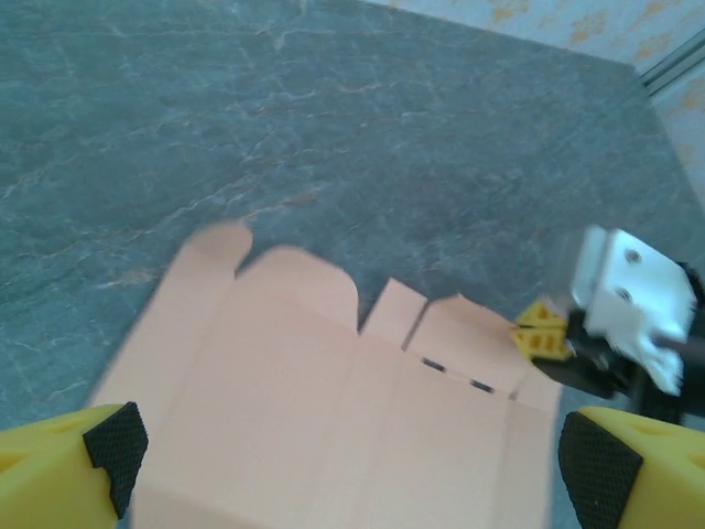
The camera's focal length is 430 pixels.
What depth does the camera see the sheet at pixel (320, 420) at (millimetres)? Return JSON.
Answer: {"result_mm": 297}
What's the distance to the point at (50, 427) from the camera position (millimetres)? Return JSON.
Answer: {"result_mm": 78}
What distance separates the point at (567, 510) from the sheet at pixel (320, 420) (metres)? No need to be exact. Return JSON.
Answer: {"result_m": 0.22}
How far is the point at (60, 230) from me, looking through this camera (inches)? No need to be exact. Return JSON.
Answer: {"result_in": 11}
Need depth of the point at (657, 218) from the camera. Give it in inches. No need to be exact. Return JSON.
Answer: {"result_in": 22}
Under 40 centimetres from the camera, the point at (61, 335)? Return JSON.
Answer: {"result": true}
